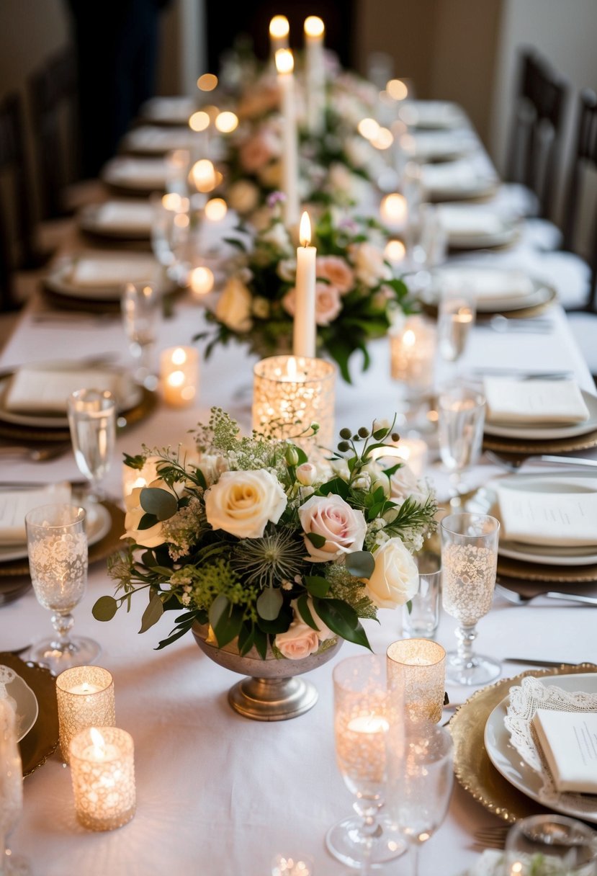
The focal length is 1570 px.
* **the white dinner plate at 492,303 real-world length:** 0.21m.
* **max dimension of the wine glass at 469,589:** 0.17m.
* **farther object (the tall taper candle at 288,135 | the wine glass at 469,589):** The tall taper candle.
